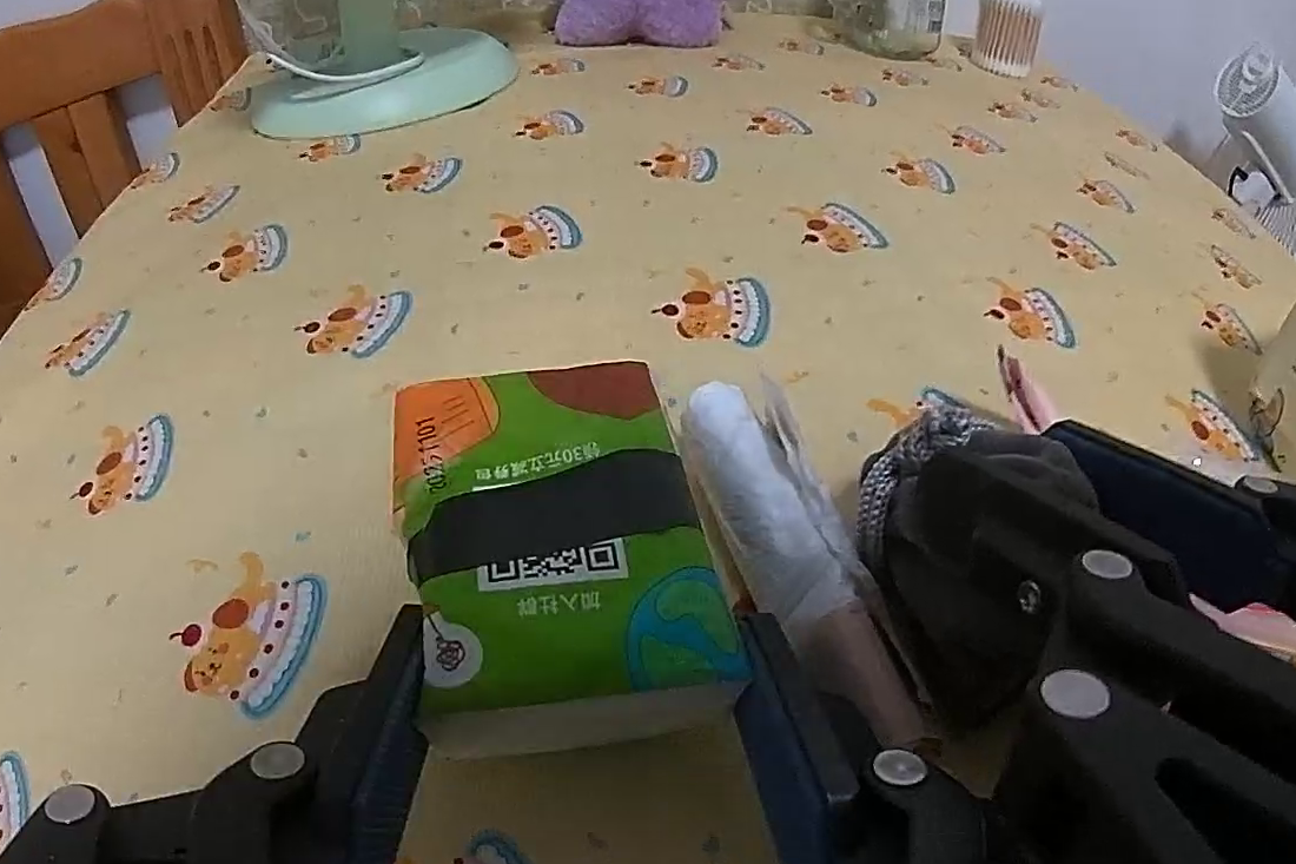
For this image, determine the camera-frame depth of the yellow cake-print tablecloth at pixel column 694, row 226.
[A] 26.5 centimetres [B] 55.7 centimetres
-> [A]
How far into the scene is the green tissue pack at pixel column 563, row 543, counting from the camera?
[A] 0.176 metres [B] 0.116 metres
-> [B]
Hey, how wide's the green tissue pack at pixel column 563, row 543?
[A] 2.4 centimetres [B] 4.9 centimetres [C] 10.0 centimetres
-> [B]
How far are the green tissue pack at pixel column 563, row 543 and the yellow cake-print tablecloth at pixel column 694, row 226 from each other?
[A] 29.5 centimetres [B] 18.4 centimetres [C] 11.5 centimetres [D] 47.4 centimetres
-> [B]
